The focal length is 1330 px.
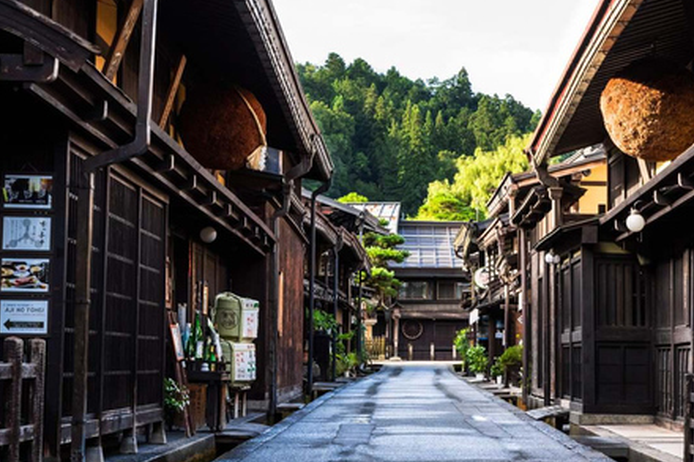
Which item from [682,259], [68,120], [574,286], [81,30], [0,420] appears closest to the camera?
[0,420]

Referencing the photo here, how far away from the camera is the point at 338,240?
1809 inches

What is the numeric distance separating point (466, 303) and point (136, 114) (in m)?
64.5

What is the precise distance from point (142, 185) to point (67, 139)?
4454 millimetres

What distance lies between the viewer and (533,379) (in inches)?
1383

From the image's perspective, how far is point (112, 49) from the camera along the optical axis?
14834mm

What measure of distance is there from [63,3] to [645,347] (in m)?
13.5

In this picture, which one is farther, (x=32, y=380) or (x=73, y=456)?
(x=73, y=456)

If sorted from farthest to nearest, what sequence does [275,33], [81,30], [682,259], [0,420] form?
1. [682,259]
2. [275,33]
3. [81,30]
4. [0,420]

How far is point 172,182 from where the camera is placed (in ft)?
58.3

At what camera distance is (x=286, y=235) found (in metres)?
34.4

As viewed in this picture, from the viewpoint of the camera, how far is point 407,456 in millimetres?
16369

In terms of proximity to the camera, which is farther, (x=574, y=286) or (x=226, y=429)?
(x=574, y=286)

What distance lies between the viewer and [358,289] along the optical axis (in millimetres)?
58912

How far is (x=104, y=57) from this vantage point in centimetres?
1551

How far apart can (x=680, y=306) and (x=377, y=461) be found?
25.3 feet

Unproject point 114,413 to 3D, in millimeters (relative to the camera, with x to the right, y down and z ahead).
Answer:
(-2524, 1984, 14764)

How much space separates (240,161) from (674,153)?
6999 millimetres

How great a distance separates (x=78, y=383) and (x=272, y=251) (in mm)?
16650

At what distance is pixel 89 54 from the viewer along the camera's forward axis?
10.3 meters

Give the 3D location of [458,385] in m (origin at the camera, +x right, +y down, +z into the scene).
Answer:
(3.83, 5.31, 45.95)

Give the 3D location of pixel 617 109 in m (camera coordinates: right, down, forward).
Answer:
(3.68, -1.65, 17.90)

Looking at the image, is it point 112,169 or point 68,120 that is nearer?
point 68,120
